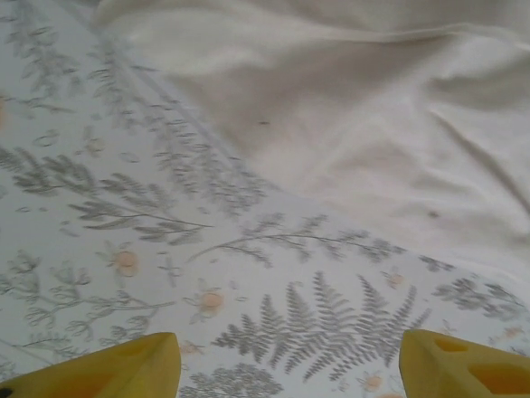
- To centre the flowered table cover at column 134, row 230 in the frame, would a left or right pan of the camera help?
= left
- If you counted objects on each side of the photo's vertical midline, which side's count, left or right, would leave out the white cloth at column 416, row 115?
= left
